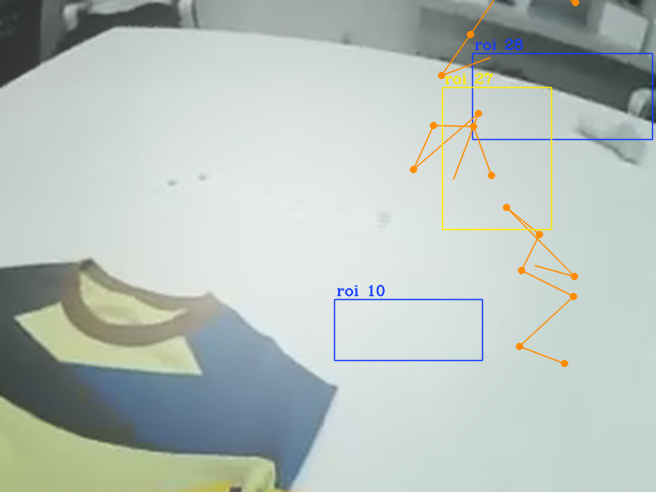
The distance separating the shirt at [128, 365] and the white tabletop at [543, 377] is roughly 31.9 centimetres.
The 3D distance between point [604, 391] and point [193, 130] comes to 55.2 centimetres.
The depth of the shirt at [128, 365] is 32.9 centimetres.
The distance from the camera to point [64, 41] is 185.1 centimetres.
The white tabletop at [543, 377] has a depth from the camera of 36.6 centimetres.
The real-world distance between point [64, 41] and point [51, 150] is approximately 170.1 centimetres.
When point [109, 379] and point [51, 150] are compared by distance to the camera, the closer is point [109, 379].
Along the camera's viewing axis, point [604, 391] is 35.8 centimetres out.
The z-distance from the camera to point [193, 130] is 61.9 centimetres.
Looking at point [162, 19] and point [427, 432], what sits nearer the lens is point [427, 432].
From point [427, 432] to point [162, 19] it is 200.4 centimetres.
